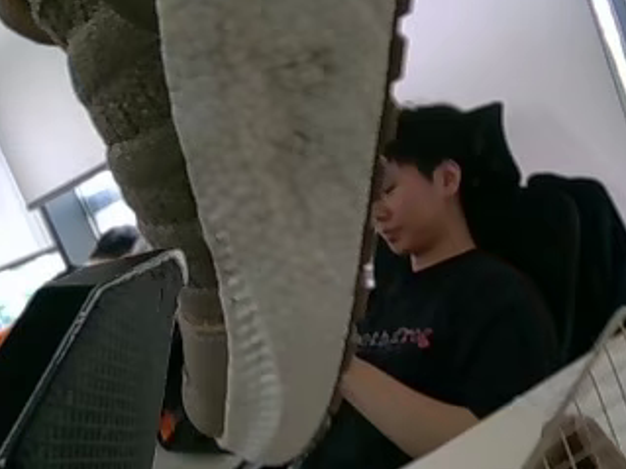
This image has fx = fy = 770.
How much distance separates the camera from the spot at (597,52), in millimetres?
1124

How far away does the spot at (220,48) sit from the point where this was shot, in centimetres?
10.8

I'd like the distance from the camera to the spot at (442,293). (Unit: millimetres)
1098

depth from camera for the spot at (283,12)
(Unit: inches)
4.2

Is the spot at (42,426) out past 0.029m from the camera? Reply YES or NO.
YES.

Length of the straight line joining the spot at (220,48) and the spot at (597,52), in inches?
44.7

